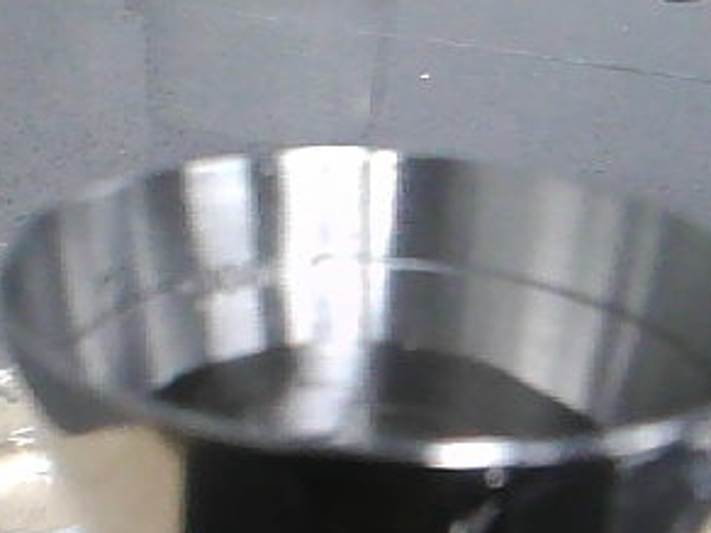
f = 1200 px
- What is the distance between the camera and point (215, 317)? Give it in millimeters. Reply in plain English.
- The depth of point (215, 317) is 115mm.
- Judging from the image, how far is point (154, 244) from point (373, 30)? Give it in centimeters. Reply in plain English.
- Measured point to point, point (154, 244) and point (373, 30) are 66.0cm apart.
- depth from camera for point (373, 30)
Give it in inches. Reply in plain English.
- In this image, the depth of point (373, 30) is roughly 29.7in.
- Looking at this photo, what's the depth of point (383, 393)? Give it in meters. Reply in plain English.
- Measured from the camera, point (383, 393) is 0.121m away.
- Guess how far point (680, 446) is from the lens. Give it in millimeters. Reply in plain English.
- The range from the camera to point (680, 446) is 67mm.
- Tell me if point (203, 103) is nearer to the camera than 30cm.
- No
